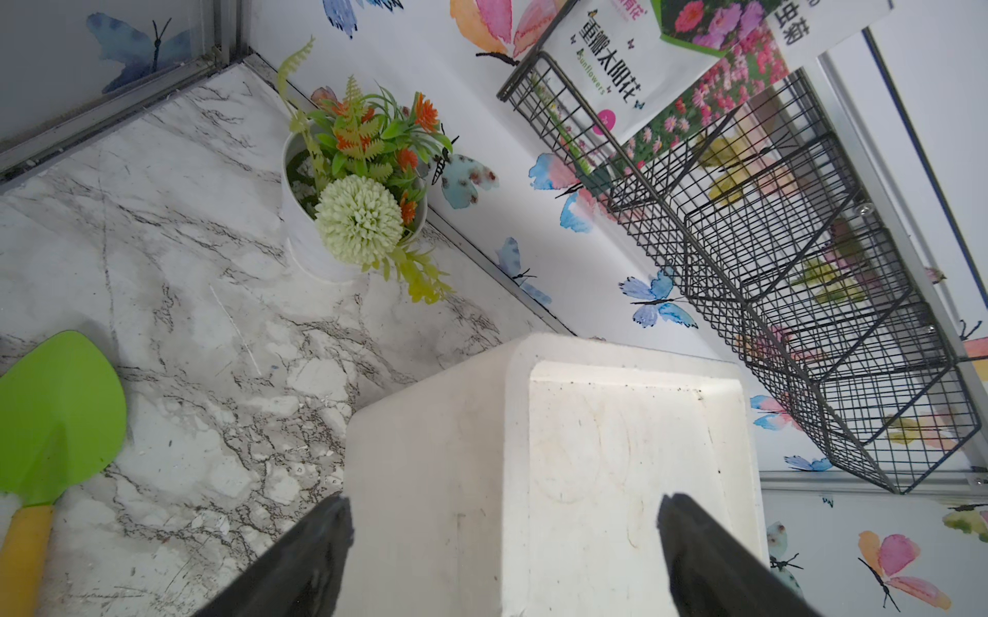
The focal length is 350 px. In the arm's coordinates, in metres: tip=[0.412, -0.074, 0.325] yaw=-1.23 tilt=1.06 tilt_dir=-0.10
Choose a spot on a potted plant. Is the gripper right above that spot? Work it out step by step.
Potted plant: at (358, 146)
Spot straight below the gripper: (293, 494)
Error right in the picture: about -0.034 m, ignoring height (the point only appears right of the landing spot because of the viewpoint)
Error up in the picture: about 0.235 m
Picture right, in the arm's axes = (cos(yaw), sin(yaw)) = (cos(-1.23), sin(-1.23)) = (0.334, -0.942)
Picture up, in the arm's axes = (-sin(yaw), cos(yaw)) = (0.942, 0.334)
Move = error right * picture right + error up * picture up = -0.034 * (0.334, -0.942) + 0.235 * (0.942, 0.334) = (0.210, 0.111) m
Target = tip + move = (0.412, -0.074) + (0.210, 0.111) = (0.622, 0.037) m
Length of the move = sqrt(0.210^2 + 0.111^2) = 0.238 m
Lined up (within 0.02 m)? 0.238 >= 0.02, so no
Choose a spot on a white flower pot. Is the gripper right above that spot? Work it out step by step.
White flower pot: at (303, 242)
Spot straight below the gripper: (293, 494)
Error right in the picture: about -0.048 m, ignoring height (the point only appears right of the landing spot because of the viewpoint)
Error up in the picture: about 0.200 m
Picture right, in the arm's axes = (cos(yaw), sin(yaw)) = (cos(-1.23), sin(-1.23)) = (0.334, -0.942)
Picture up, in the arm's axes = (-sin(yaw), cos(yaw)) = (0.942, 0.334)
Move = error right * picture right + error up * picture up = -0.048 * (0.334, -0.942) + 0.200 * (0.942, 0.334) = (0.172, 0.112) m
Target = tip + move = (0.412, -0.074) + (0.172, 0.112) = (0.584, 0.038) m
Length of the move = sqrt(0.172^2 + 0.112^2) = 0.205 m
Lined up (within 0.02 m)? 0.205 >= 0.02, so no
